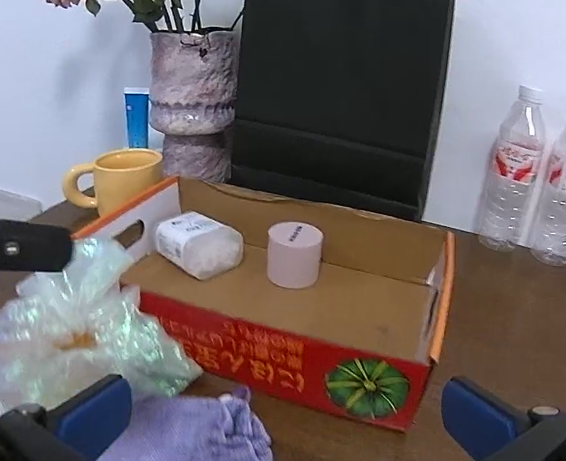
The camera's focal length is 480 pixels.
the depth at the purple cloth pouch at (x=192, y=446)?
27.9 cm
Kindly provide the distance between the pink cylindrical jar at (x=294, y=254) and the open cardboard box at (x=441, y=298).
15.7 cm
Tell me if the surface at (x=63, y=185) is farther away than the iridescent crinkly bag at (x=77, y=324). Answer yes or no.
yes
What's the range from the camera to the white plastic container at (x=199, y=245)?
48.1 cm
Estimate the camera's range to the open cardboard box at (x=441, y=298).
36.8 cm
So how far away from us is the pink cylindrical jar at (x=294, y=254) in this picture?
46.9 cm
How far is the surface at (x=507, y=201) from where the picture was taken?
57.3 cm
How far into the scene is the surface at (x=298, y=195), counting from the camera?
61.4 cm
